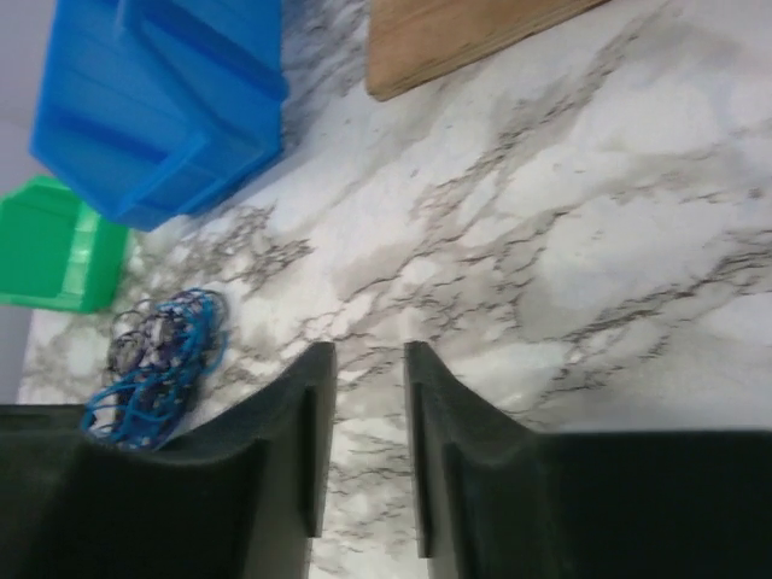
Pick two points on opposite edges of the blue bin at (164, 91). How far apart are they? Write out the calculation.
Physical size ≈ 17.6 cm
Edge pixels: (36, 115), (280, 115)
Apparent size = 280 - 36 = 244 px
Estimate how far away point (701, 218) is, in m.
0.160
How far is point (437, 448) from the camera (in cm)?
7.0
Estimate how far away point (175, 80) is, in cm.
26.1
